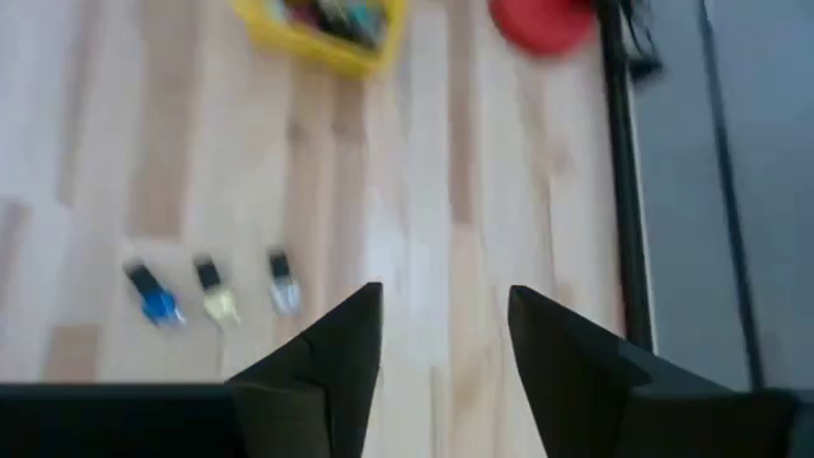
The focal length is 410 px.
Considering only the image's vertical axis, the way the nail polish bottle @ column 159, row 307 lies from the yellow basket @ column 277, row 33 is down.
The sideways direction that takes the gripper away from the nail polish bottle @ column 159, row 307 is right.
Best lateral move for the gripper to clear the yellow basket @ column 277, row 33: right.
